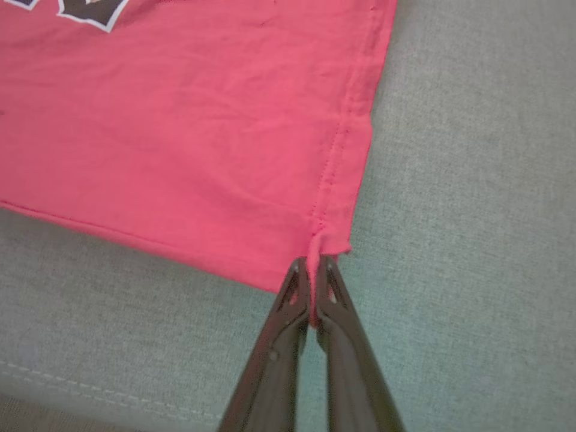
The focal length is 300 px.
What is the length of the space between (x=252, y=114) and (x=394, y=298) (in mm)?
119

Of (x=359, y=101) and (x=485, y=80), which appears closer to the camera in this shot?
(x=359, y=101)

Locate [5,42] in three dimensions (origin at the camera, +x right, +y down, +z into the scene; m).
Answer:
(-0.150, -0.092, 0.165)

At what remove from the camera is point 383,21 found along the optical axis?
0.579ft

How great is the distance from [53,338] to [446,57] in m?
0.282

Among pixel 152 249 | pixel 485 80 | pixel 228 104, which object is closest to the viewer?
pixel 152 249

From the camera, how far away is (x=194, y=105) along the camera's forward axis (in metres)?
0.157

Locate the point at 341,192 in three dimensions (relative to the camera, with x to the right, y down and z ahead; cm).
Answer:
(2.5, -1.1, 14.0)

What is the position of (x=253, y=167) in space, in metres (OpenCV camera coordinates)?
(-0.017, -0.023, 0.148)

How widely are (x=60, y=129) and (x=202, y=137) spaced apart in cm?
7.0

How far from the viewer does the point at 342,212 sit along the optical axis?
13.6 centimetres

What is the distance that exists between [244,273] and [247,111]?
0.272 ft

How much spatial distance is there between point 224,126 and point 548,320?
0.648ft

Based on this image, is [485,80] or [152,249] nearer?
[152,249]

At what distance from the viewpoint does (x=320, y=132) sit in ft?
0.503

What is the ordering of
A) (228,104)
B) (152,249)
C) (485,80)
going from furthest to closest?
(485,80) > (228,104) > (152,249)

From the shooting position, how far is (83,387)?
0.492ft

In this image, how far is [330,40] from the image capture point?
0.565 feet

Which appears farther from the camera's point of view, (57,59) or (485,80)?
(485,80)

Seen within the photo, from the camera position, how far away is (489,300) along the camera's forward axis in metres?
0.145

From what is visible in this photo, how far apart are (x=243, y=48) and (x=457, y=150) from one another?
0.133m

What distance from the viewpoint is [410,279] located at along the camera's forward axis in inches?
5.85

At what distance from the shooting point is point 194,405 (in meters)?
0.147
